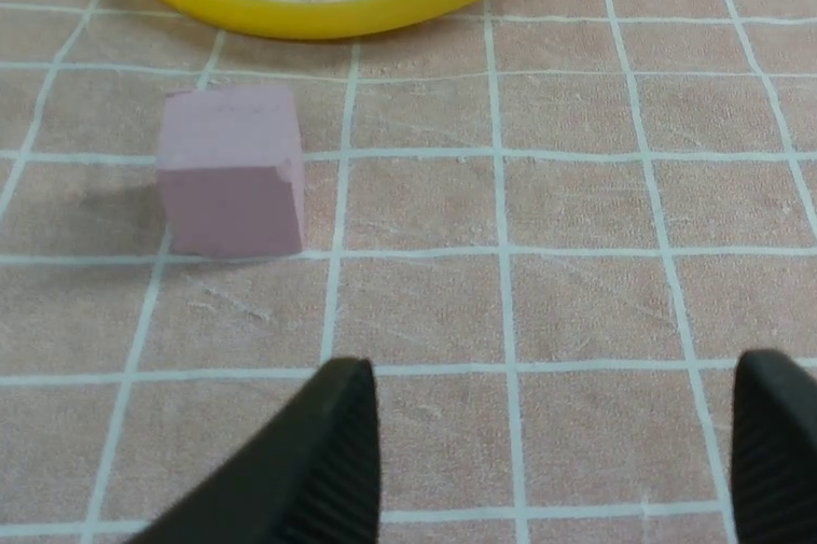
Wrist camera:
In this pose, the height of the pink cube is 35 mm.
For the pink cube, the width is 37 mm.
